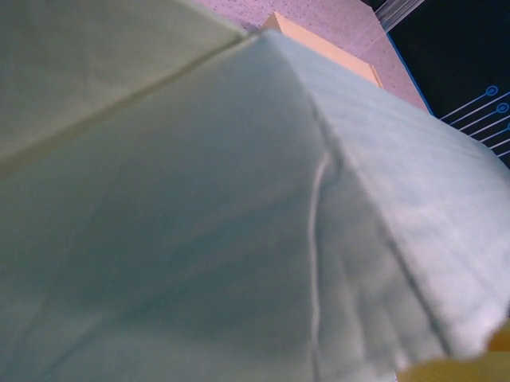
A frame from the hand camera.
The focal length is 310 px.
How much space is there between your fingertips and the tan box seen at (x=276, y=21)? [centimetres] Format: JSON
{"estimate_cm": 24.6}
